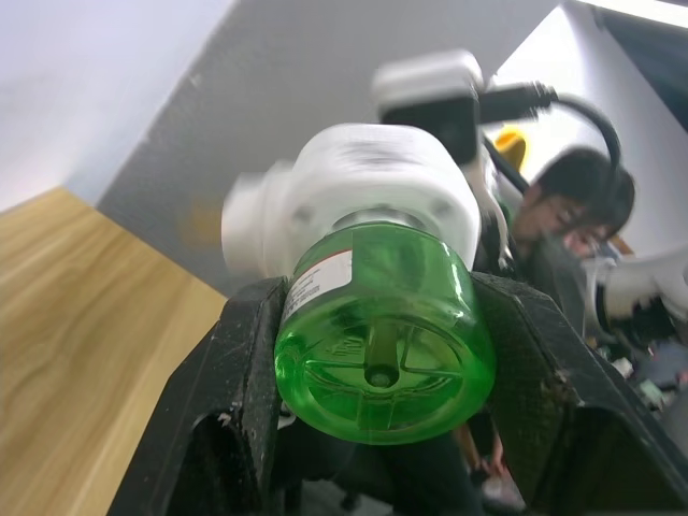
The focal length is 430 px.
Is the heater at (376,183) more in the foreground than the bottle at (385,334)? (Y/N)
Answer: N
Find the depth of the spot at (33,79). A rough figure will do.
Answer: 30 centimeters
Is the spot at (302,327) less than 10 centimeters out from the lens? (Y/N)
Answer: Y
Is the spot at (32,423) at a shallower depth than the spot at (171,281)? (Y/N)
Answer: Y
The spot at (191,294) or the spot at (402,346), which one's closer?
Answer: The spot at (402,346)
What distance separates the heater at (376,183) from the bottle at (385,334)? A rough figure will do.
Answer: 5 centimeters
